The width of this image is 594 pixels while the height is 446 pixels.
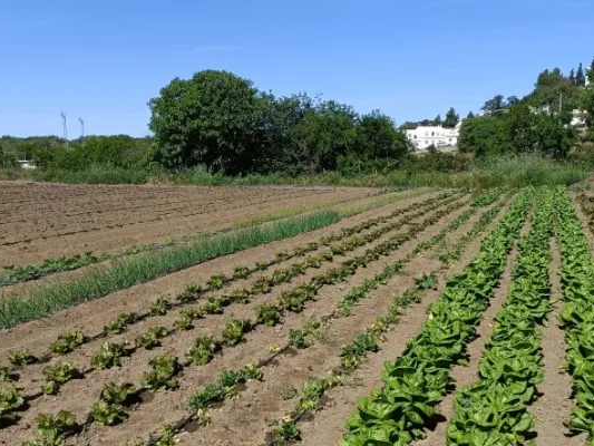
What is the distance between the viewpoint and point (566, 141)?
44.7 meters

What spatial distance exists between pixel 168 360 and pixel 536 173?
3243 cm

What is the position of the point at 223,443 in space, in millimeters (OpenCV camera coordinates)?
(-574, 1717, 4667)

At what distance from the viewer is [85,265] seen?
11.5 meters

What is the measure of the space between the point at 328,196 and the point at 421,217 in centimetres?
1033

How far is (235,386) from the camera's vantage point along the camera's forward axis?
5644mm

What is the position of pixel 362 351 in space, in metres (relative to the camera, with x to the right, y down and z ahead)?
(0.72, 1.41, 6.58)

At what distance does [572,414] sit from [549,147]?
44.3m

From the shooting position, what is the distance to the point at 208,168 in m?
42.0

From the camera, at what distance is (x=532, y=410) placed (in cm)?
520

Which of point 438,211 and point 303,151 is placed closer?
point 438,211

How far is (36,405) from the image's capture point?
531 centimetres

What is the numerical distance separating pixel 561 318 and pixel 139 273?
6326 mm

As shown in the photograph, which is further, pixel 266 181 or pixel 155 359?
pixel 266 181

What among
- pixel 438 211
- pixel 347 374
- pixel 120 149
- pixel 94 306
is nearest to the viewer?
pixel 347 374

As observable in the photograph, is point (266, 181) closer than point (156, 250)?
No

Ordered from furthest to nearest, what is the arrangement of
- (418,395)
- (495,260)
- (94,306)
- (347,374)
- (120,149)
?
(120,149)
(495,260)
(94,306)
(347,374)
(418,395)

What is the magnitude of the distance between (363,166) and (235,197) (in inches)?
674

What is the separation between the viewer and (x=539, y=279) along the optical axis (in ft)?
29.8

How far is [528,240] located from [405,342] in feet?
23.1

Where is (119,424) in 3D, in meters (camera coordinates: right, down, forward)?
(-1.48, 1.68, 4.98)

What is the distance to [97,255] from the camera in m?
12.5

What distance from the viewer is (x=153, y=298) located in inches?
345
